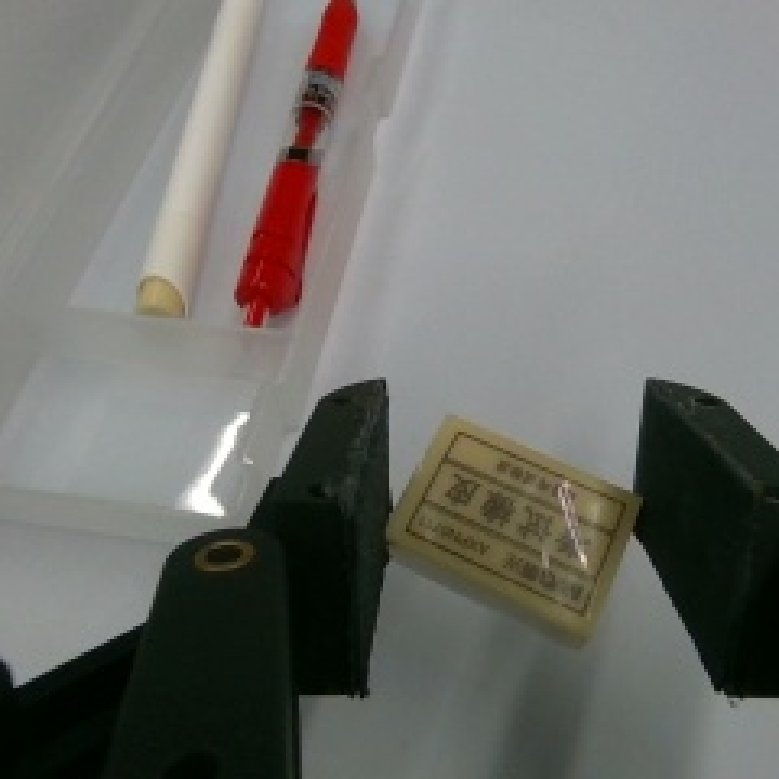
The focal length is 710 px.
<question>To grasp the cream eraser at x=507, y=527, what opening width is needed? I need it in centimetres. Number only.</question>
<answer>3.0</answer>
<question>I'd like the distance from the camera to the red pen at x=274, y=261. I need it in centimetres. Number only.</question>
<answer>16.5</answer>
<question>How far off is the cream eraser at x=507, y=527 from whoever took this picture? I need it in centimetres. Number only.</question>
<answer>9.5</answer>
